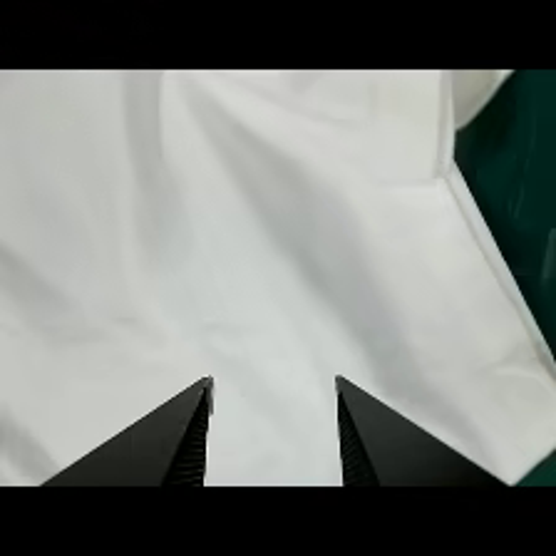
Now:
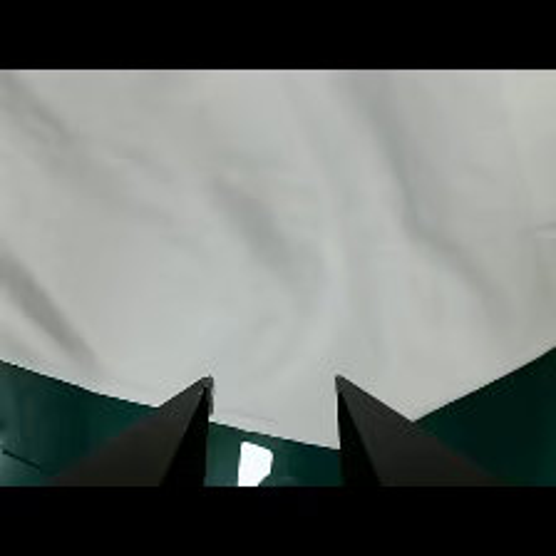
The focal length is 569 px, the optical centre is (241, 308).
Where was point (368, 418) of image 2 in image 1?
on the gripper
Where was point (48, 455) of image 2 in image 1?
out of view
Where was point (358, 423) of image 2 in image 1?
on the gripper
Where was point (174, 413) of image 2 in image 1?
on the gripper
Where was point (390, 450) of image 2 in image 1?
on the gripper
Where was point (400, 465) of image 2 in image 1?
on the gripper
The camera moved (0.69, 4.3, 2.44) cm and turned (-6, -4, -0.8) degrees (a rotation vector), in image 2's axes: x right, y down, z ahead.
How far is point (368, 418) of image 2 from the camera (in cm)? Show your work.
Match in image 1: it moves with the camera, so can't triangulate
Depth by eye ≈ 14.6 cm
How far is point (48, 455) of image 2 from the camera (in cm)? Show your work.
Match in image 1: out of view, so can't triangulate
Depth by eye ≈ 45.4 cm
